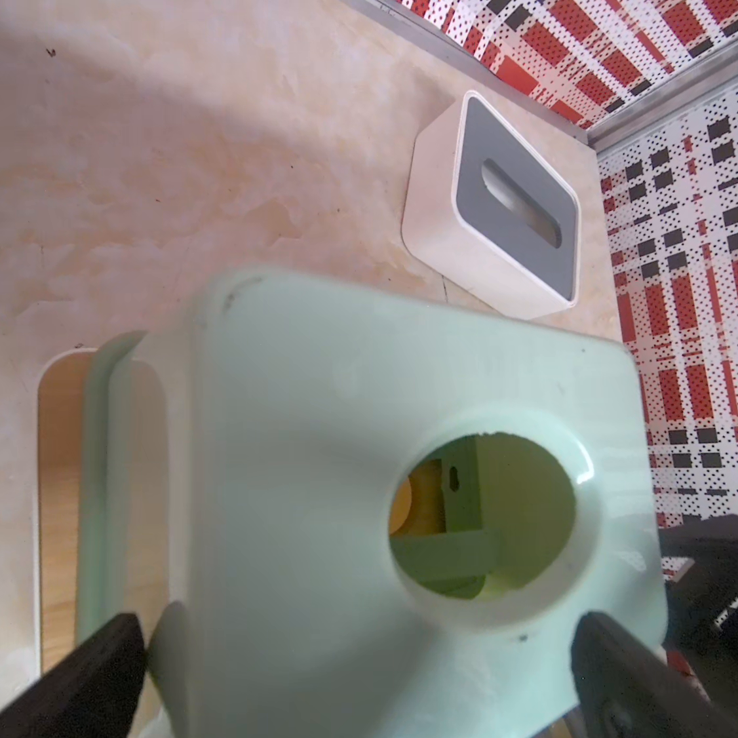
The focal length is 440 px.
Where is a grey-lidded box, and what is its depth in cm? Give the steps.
Location: (514, 198)
Opposite edges: (415, 143), (574, 302)
Size in pixels = √((574 − 415)² + (302 − 143)²) = 225 px
Real size ≈ 19.9 cm
Depth = focal length × real size / size in pixels = 440 × 19.9 / 225 = 38.9 cm
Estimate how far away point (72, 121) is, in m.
0.242
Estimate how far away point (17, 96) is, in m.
0.229
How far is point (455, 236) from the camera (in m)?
0.350
